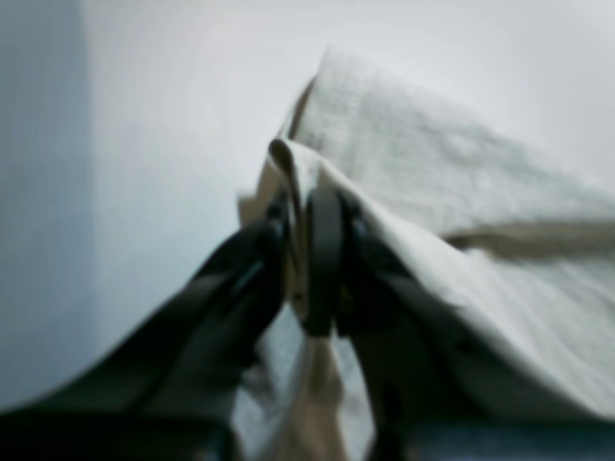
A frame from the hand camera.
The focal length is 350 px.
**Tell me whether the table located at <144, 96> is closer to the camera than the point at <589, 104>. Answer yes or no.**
yes

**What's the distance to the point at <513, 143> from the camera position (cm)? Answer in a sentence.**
The point at <513, 143> sits 15.4 cm from the camera.

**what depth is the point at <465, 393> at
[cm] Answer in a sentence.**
The point at <465, 393> is at a depth of 5.3 cm.

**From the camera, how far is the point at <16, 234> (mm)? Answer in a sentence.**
Relative to the camera, the point at <16, 234> sits at a depth of 105 mm.

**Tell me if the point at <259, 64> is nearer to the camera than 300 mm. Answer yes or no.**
yes

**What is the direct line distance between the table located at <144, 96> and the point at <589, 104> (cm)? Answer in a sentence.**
The segment joining the table located at <144, 96> and the point at <589, 104> has a length of 20.3 cm.

